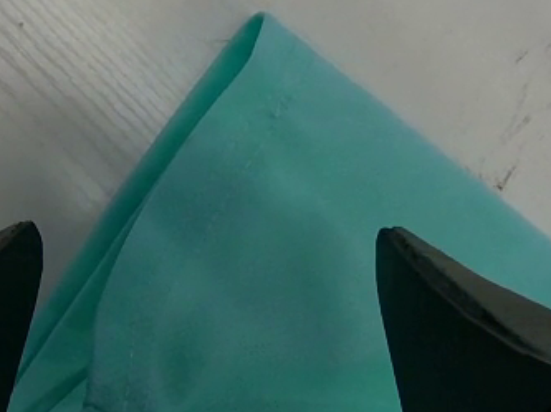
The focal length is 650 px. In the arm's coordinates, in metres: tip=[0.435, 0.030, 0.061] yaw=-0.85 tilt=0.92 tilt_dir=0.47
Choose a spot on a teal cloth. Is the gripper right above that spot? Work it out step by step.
Teal cloth: pixel (204, 404)
Going straight down, the gripper lands at: (172, 221)
Offset right in the picture ≈ 0.011 m
Offset up in the picture ≈ -0.055 m
Picture right, in the arm's axes = (cos(yaw), sin(yaw)) = (cos(-0.85), sin(-0.85)) = (0.660, -0.751)
Picture up, in the arm's axes = (-sin(yaw), cos(yaw)) = (0.751, 0.660)
Move = offset right × picture right + offset up × picture up = 0.011 × (0.660, -0.751) + (-0.055) × (0.751, 0.660) = (-0.034, -0.045) m
New position = tip + move = (0.435, 0.030) + (-0.034, -0.045) = (0.401, -0.015) m
Distance to move = √((-0.034)² + (-0.045)²) = 0.056 m
Lined up (within 0.02 m)? 0.056 ≥ 0.02, so no
